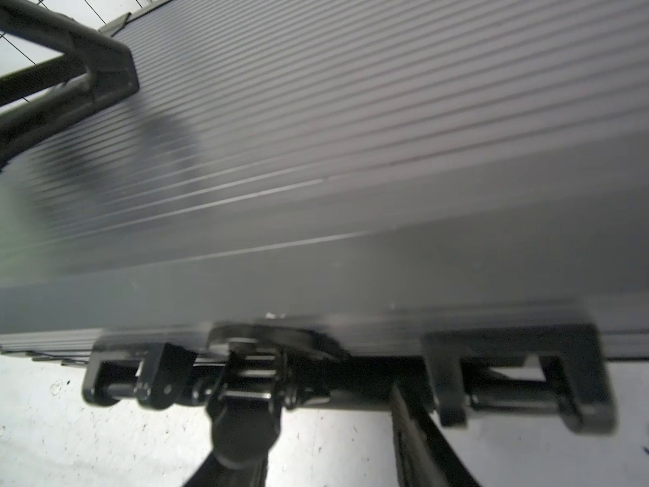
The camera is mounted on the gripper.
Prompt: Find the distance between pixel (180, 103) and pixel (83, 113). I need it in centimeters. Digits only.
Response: 4

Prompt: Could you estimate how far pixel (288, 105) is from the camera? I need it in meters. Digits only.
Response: 0.07

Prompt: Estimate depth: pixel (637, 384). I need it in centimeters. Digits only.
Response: 10

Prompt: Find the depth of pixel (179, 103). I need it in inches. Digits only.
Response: 4

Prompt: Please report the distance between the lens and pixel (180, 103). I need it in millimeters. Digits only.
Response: 97

